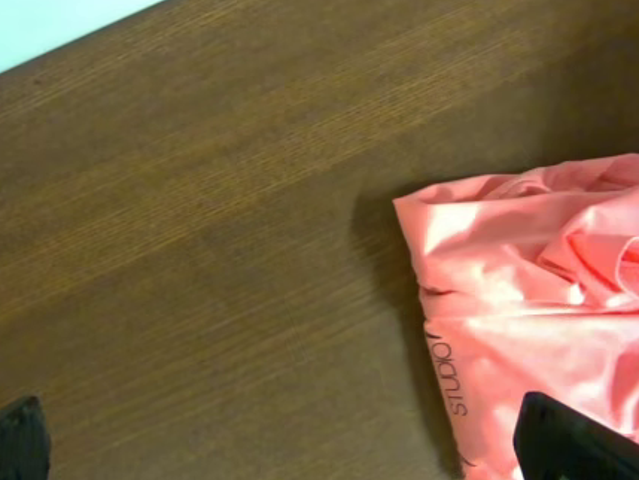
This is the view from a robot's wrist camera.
From the lens, the spot at x=252, y=176 is about 31.3 cm away.
The depth at the spot at x=46, y=152 is 30.1 cm.
Between the spot at x=535, y=313 and the spot at x=295, y=72, the object deeper in the scene is the spot at x=295, y=72.
From where the picture was taken, the spot at x=553, y=410 is about 8.6 cm away.
In camera coordinates, the spot at x=134, y=464 has a depth of 28.9 cm.
